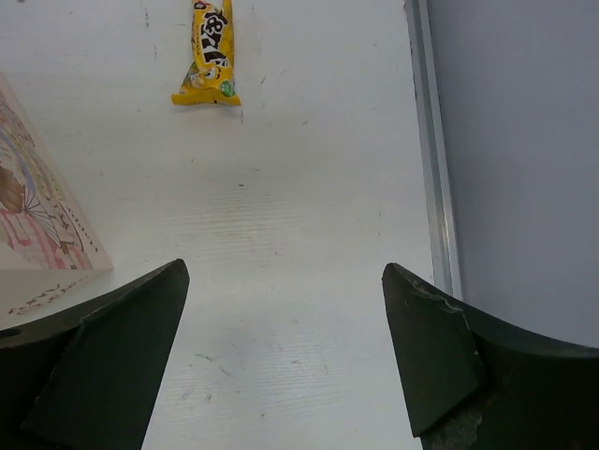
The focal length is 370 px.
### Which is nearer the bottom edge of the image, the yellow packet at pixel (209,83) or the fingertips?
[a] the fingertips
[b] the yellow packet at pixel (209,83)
[a]

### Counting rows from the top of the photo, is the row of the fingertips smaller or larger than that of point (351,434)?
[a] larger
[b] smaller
[b]

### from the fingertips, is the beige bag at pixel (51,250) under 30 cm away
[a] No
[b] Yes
[b]

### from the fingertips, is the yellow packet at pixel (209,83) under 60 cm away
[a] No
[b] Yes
[b]

